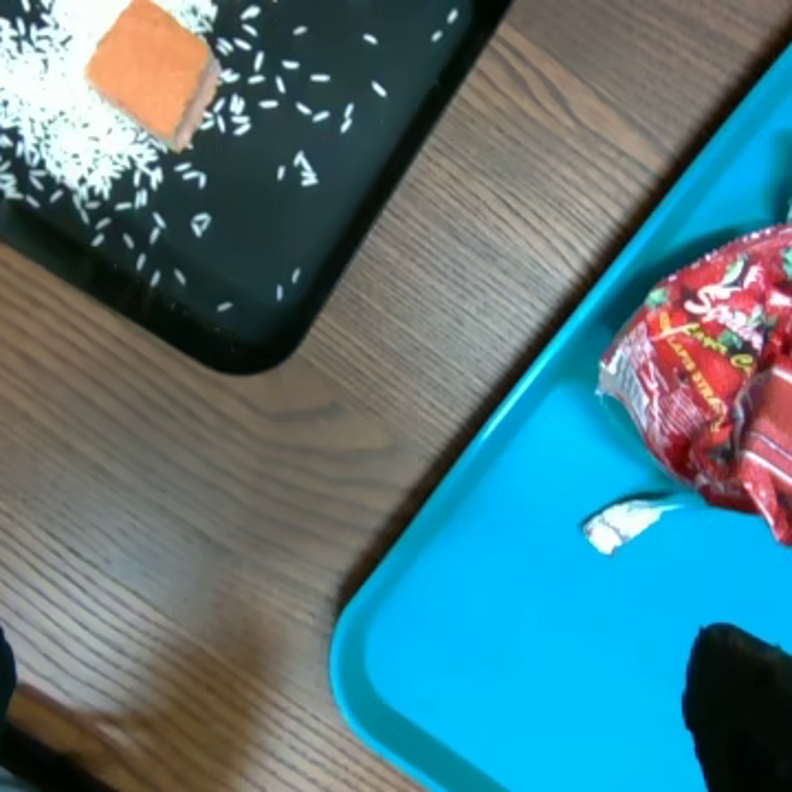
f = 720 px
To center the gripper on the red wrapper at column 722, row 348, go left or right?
Right
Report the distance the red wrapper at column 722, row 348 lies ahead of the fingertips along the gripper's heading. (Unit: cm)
18.5 centimetres
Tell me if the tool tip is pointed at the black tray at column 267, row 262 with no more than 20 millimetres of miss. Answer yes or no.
No
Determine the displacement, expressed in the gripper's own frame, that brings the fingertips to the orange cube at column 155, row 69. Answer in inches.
2.7 inches to the left, 2.6 inches up and 8.3 inches forward
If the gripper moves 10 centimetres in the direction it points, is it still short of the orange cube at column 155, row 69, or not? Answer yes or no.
Yes
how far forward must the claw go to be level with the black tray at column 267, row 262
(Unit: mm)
211 millimetres
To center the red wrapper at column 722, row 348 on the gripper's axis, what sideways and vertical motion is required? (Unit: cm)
14.4 centimetres to the right and 3.2 centimetres down
